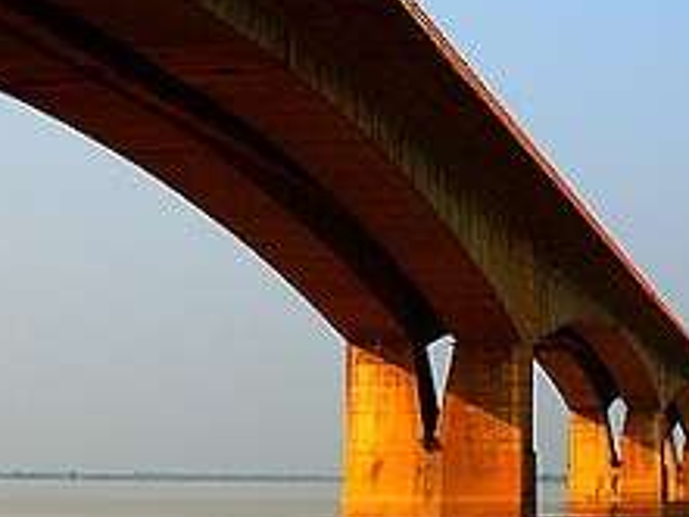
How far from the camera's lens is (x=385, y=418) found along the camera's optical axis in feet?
199

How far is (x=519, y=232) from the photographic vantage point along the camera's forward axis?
58763 millimetres

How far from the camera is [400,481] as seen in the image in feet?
199

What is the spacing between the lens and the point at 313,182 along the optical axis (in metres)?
46.5

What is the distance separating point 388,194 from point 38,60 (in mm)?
15213

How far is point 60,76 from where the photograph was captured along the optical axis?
32.8m

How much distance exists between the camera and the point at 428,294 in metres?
56.1

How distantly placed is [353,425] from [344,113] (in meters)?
24.4

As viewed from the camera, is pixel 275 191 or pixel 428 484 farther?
pixel 428 484

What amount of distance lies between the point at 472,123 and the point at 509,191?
8.87 metres

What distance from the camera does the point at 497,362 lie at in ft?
197

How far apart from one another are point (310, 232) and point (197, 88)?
14.5 m

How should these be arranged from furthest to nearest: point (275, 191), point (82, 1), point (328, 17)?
point (275, 191)
point (328, 17)
point (82, 1)

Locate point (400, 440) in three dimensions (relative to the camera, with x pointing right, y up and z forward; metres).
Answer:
(1.66, -5.34, 60.52)

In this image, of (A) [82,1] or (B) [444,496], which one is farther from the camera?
(B) [444,496]

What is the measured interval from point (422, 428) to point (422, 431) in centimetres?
9

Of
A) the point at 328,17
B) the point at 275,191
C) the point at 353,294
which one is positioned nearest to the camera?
the point at 328,17

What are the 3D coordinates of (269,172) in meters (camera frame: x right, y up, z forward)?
(-1.63, 1.88, 44.69)

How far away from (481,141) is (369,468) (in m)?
17.0

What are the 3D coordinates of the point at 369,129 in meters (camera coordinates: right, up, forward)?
(0.49, 2.54, 40.01)

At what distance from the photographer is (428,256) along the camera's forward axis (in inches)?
2038

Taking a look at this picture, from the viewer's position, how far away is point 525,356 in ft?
198
